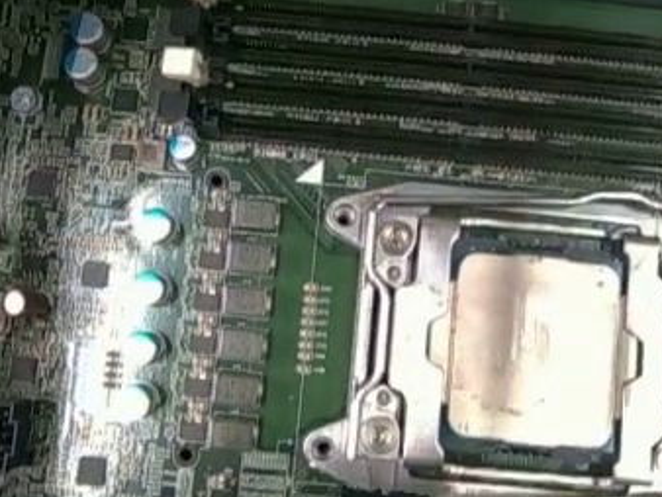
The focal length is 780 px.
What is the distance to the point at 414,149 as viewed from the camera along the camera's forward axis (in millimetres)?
195

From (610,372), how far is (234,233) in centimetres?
9.6

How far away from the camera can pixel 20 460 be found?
0.18 m

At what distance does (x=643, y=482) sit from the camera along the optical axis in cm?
18.2

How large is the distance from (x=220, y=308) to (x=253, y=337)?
12 mm

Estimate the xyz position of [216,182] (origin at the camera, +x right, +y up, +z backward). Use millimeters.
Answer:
(-29, 17, -195)

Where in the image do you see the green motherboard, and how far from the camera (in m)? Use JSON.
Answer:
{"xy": [10, 200], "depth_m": 0.193}

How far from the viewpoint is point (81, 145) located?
0.641 ft

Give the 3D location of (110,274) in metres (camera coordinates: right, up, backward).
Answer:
(-0.054, -0.006, -0.192)

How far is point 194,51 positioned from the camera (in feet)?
0.59

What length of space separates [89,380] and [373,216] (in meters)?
0.08

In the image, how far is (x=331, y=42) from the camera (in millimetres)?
196

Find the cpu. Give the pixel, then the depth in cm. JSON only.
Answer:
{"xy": [535, 347], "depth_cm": 18.3}

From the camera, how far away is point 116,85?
197mm

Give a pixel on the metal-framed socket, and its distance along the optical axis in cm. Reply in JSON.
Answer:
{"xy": [380, 259], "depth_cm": 18.9}

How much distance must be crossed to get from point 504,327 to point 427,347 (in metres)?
0.02

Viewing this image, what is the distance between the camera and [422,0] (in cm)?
20.0
